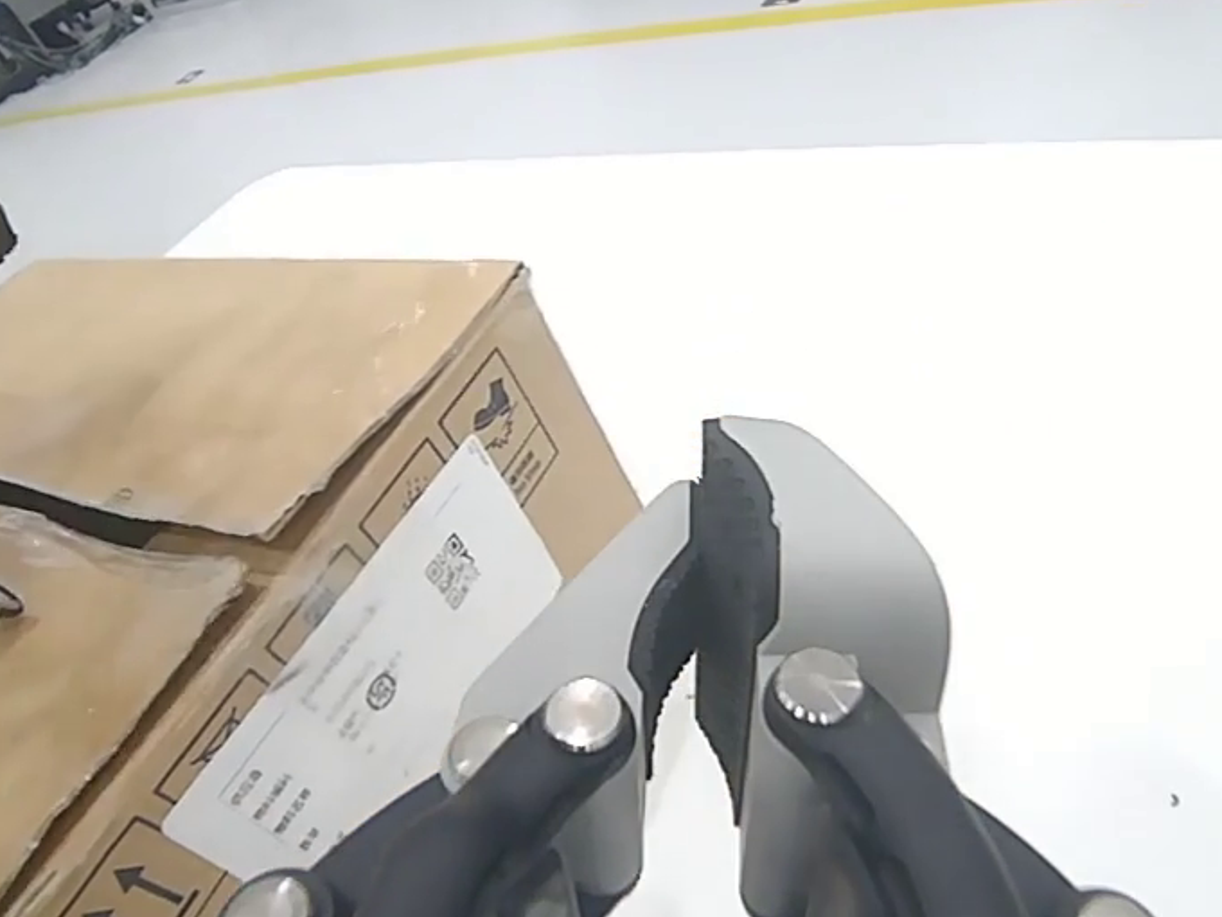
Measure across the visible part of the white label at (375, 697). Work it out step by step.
Real span ≈ 13.0 cm
Edges: (236, 873), (523, 511)
Apparent span = √((523 − 236)² + (873 − 511)²) = 462 px
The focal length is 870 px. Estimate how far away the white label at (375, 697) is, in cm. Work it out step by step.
Depth = focal length × real span / apparent span = 870 × 13.0 / 462 = 24.5 cm
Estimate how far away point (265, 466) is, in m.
0.234
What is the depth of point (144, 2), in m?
4.637
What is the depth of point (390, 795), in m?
0.257
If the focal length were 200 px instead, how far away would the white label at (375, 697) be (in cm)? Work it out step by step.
Depth = focal length × real span / apparent span = 200 × 13.0 / 462 = 5.6 cm
